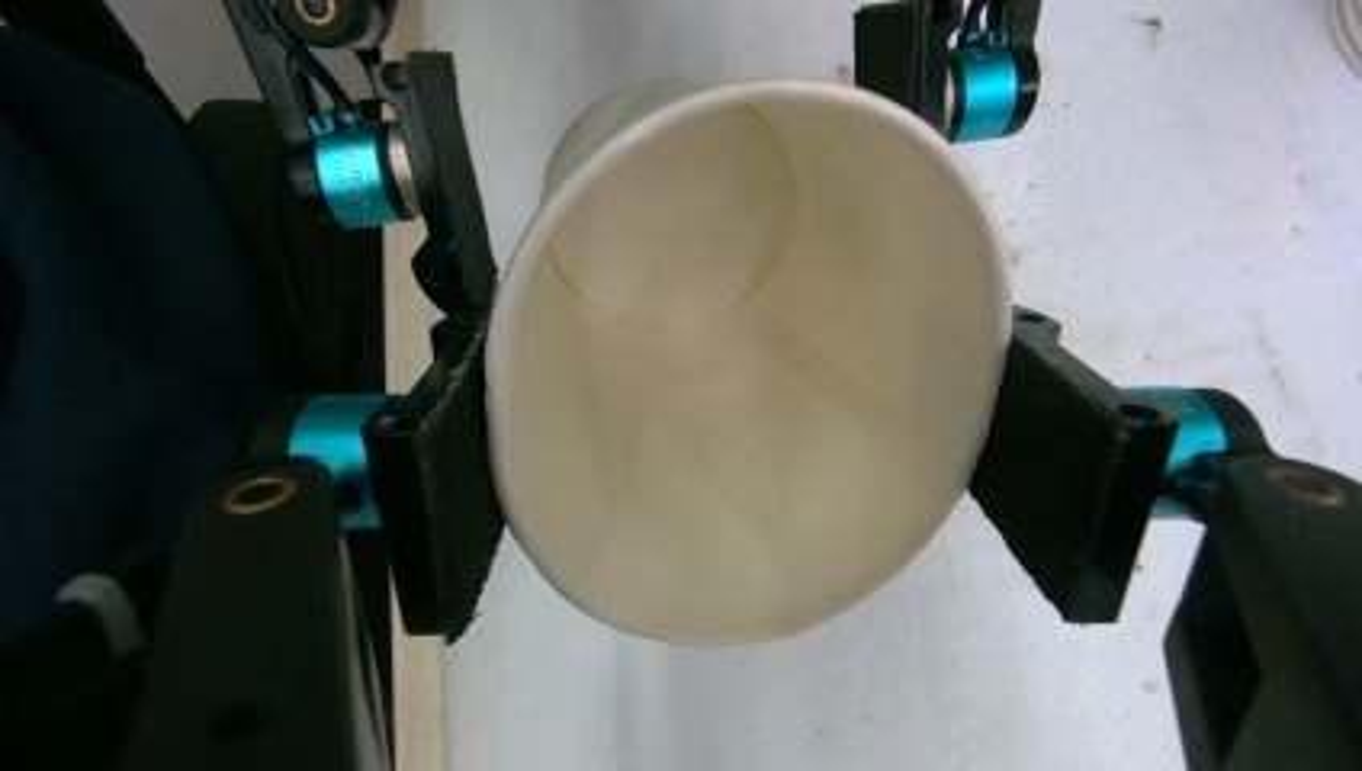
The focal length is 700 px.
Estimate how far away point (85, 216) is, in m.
0.244
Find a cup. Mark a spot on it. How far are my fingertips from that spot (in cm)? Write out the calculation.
Where the fingertips would meet: pixel (735, 425), depth: about 11.2 cm
Cup: pixel (740, 371), depth: about 13.3 cm
Ahead = object depth - fingertip depth = 13.3 - 11.2 = 2.1 cm
Right of the fingertips: about 0.3 cm
Down from the fingertips: about -0.9 cm
Distance = sqrt(ahead^2 + right^2 + down^2) = sqrt(2.1^2 + 0.3^2 + (-0.9)^2) = 2.3 cm
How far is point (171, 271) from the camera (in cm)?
26.7
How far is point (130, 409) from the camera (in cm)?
22.9
